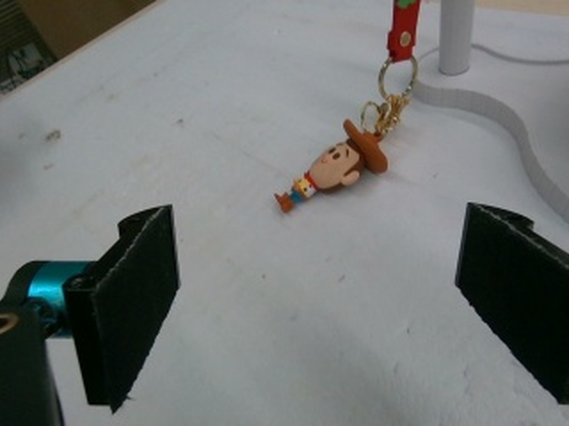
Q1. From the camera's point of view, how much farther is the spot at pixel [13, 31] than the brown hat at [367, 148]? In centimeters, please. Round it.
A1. 203 centimeters

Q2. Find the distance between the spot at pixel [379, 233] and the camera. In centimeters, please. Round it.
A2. 22 centimeters

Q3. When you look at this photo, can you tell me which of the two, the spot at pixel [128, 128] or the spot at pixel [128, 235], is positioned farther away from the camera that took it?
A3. the spot at pixel [128, 128]

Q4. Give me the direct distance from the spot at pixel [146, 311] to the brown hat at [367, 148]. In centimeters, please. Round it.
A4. 17 centimeters

